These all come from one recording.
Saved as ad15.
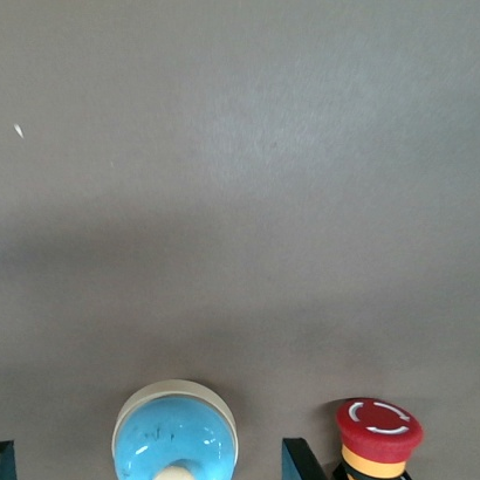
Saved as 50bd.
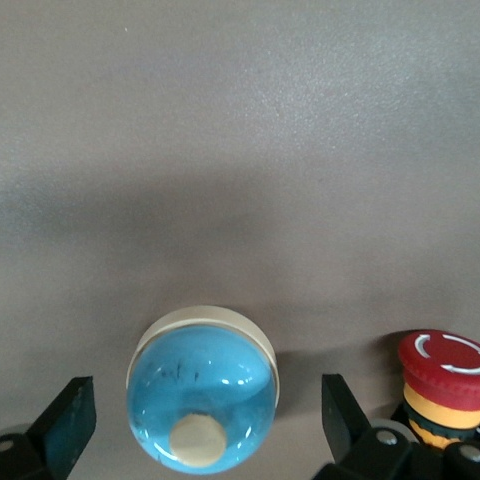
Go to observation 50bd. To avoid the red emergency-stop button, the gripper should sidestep left.
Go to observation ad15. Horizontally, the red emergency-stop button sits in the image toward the right.
